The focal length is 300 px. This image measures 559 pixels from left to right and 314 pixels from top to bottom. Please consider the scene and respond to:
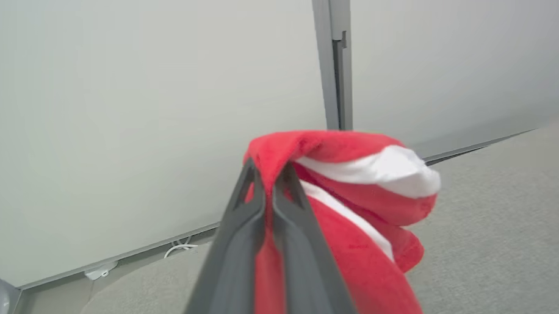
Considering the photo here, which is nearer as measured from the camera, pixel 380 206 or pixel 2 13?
pixel 380 206

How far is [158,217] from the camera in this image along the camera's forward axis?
2.556 feet

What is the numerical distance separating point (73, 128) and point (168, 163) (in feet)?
0.646

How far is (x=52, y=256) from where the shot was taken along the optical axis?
2.653ft

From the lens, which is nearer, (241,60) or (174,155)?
(241,60)

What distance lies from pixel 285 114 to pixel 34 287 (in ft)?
3.089

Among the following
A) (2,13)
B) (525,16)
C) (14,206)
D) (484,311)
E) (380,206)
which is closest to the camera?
(380,206)

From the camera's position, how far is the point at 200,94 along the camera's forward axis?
22.60 inches

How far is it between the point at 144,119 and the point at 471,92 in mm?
744

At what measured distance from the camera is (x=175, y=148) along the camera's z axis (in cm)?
64.6

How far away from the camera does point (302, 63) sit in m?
0.575

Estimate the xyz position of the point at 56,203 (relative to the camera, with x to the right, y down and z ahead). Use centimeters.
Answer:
(-52.4, 11.0, 68.4)

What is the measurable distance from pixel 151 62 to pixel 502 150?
0.605 meters

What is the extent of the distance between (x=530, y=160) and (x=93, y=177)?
2.692 ft

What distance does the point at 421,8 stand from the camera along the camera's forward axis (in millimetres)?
548

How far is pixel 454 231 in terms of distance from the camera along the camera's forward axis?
38.4cm

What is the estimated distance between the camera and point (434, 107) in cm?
71.9

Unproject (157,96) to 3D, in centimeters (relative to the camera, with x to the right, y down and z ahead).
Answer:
(-23.4, -11.6, 55.8)

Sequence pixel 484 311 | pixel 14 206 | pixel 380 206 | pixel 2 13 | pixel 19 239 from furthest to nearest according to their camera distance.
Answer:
pixel 19 239 > pixel 14 206 > pixel 2 13 > pixel 484 311 > pixel 380 206

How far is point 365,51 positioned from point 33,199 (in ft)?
2.621

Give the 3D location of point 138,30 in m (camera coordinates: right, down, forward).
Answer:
(-0.233, -0.210, 0.477)

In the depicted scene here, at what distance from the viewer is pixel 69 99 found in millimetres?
529
